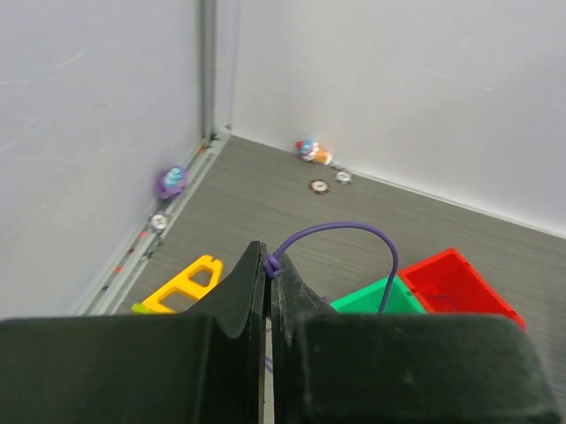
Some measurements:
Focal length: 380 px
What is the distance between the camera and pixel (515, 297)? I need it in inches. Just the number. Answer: 25.4
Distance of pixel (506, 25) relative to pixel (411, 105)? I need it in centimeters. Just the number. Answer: 17.7
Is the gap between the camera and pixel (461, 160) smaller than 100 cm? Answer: yes
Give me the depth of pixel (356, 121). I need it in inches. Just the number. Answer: 28.8
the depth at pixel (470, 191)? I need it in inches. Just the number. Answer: 30.2
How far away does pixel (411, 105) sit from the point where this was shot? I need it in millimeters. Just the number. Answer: 680
